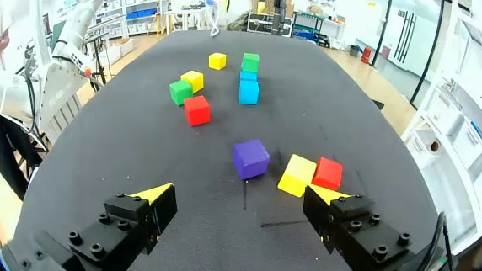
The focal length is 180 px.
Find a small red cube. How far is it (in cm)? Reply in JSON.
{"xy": [196, 105], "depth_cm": 23.8}
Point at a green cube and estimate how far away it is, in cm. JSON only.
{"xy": [179, 88], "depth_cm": 26.9}
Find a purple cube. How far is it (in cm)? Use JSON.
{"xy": [251, 156], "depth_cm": 18.1}
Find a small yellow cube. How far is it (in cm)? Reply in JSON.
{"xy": [300, 170], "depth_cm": 17.1}
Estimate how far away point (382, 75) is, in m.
3.130
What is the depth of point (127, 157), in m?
0.192
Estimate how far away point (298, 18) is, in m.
3.535
